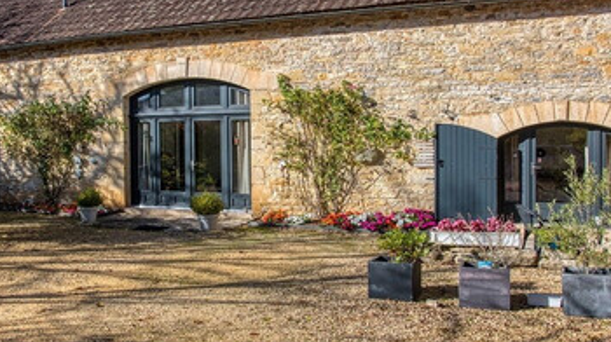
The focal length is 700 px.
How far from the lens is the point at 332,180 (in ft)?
37.4

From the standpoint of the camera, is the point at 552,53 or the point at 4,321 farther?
the point at 552,53

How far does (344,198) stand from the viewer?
11422mm

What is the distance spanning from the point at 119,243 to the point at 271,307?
4574mm

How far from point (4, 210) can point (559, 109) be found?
35.6 ft

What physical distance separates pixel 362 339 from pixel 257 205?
7023 mm

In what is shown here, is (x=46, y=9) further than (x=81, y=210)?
Yes

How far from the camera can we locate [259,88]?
39.1 ft

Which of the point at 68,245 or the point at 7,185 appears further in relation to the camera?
the point at 7,185

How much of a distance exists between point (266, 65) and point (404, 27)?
8.01ft

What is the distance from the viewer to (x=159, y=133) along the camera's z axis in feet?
42.8

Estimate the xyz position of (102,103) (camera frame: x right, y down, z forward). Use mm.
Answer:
(-3937, -1301, 13241)

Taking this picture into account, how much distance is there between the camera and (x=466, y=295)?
6.12 m

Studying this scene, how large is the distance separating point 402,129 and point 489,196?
1.63 metres

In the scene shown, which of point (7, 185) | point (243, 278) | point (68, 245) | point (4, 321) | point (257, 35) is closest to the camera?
point (4, 321)

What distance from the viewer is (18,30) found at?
47.4 ft

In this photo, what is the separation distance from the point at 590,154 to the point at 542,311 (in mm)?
4743

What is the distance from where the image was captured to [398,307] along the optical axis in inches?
241

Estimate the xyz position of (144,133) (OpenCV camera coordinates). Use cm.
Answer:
(-311, -72, 1323)

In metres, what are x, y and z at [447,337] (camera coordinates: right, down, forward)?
(1.04, 1.22, 5.26)

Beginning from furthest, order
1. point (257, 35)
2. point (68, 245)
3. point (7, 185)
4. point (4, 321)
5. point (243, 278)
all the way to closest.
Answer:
1. point (7, 185)
2. point (257, 35)
3. point (68, 245)
4. point (243, 278)
5. point (4, 321)

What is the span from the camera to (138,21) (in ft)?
42.1

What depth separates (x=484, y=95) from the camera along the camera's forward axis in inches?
413
